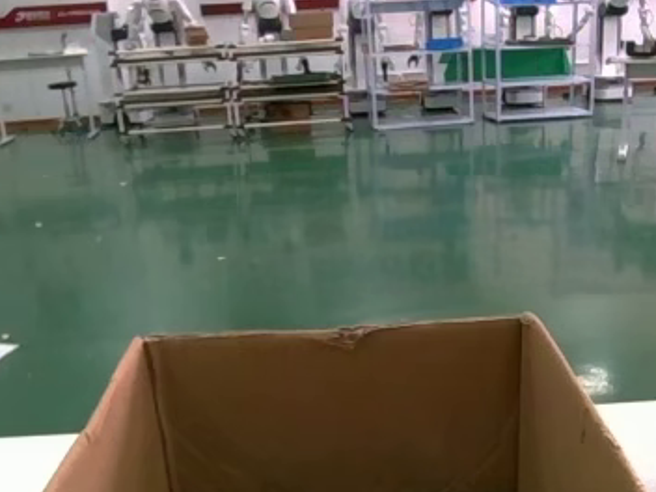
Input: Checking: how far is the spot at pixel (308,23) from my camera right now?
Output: 6.699 m
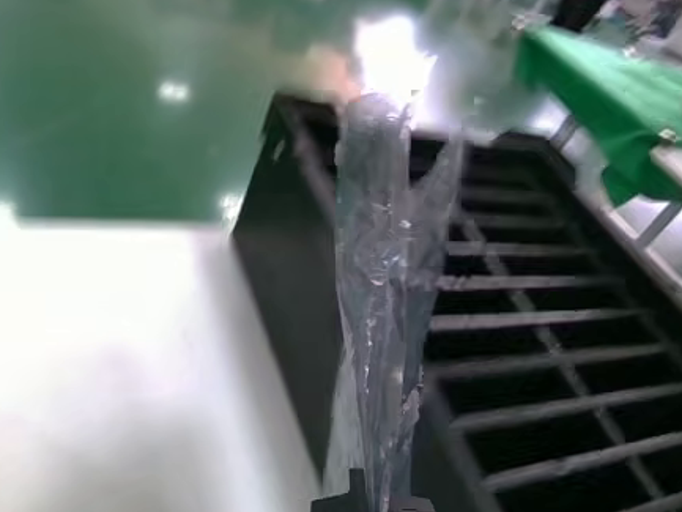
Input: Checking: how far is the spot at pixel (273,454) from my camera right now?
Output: 0.450 m
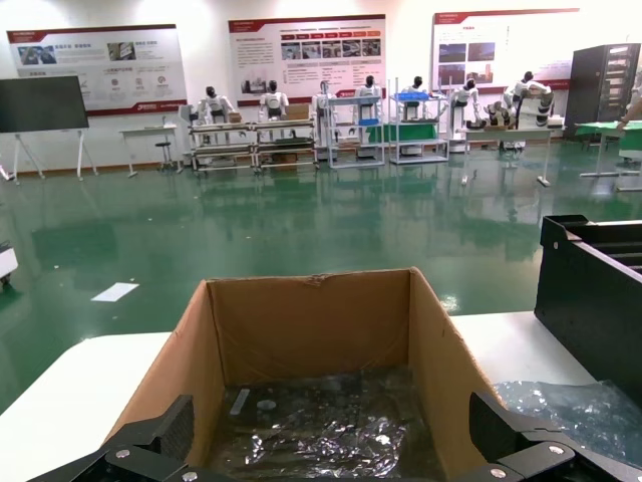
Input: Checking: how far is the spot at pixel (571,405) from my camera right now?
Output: 0.439 m
